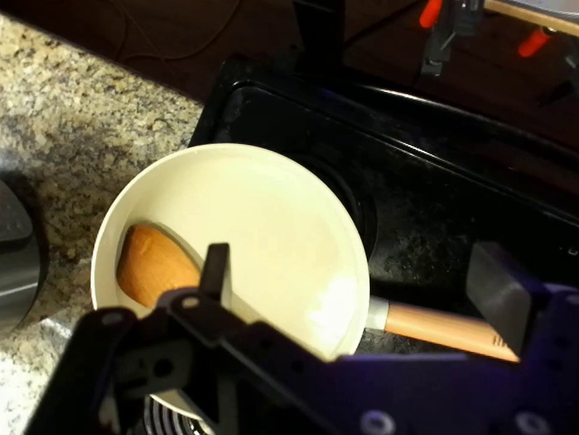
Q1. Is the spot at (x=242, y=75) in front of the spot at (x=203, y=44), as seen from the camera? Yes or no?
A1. Yes

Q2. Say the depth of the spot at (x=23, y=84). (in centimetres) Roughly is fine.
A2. About 58 centimetres

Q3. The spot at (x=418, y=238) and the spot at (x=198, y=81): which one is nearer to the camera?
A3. The spot at (x=418, y=238)

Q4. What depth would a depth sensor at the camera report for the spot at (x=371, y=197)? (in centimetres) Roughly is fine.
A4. About 49 centimetres

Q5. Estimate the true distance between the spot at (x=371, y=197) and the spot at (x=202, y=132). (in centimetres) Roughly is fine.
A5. About 21 centimetres

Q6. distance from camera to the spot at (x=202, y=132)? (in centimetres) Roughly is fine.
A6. About 51 centimetres

